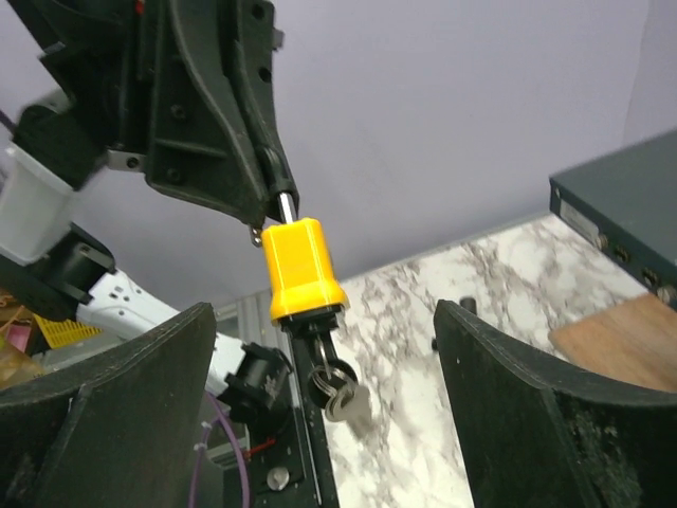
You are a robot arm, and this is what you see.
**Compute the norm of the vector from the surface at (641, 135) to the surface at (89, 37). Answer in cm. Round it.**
91 centimeters

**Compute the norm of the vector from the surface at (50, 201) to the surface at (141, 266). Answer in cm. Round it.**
42 centimeters

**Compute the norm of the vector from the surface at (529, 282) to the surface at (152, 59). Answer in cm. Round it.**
67 centimeters

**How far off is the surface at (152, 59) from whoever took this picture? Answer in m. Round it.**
0.19 meters

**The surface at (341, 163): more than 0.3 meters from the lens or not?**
Yes

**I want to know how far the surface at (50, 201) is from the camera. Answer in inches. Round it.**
14 inches

